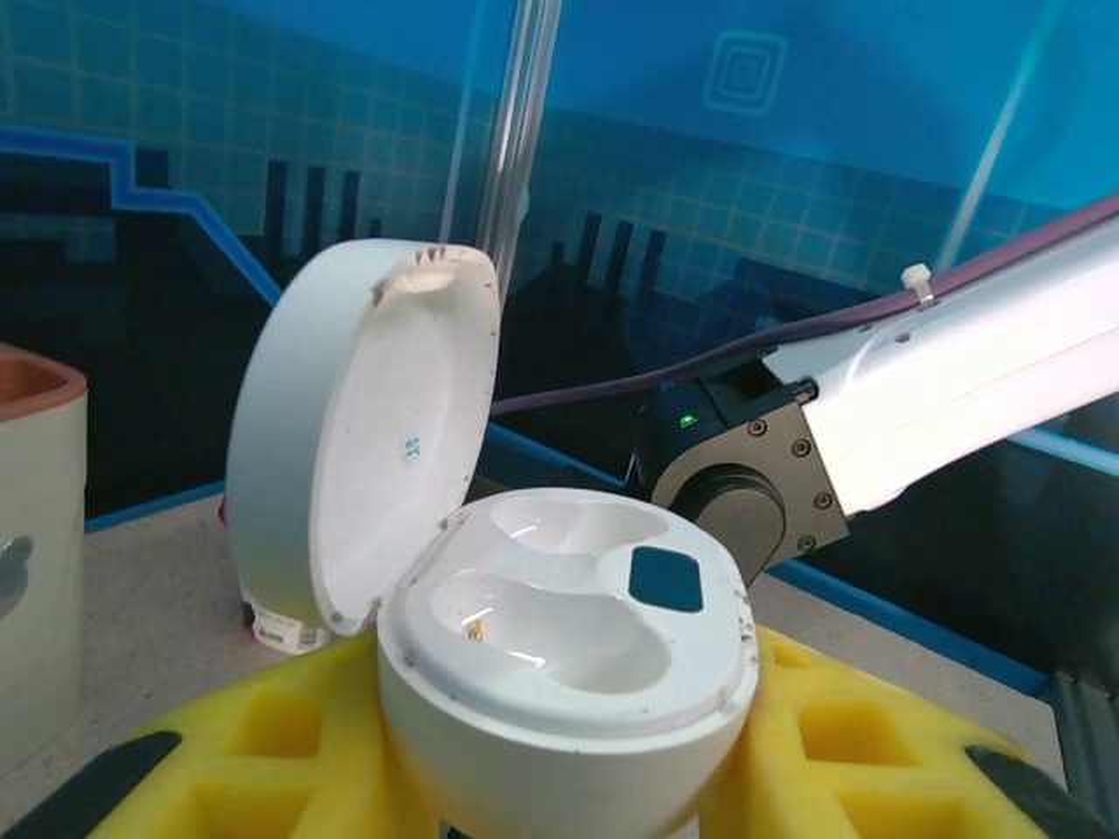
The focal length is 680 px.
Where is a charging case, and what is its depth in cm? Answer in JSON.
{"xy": [569, 647], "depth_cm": 6.6}
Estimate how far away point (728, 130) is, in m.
0.715
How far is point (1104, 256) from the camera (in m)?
0.218
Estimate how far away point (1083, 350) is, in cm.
22.4
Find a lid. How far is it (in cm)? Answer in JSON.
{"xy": [368, 388], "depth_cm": 8.1}
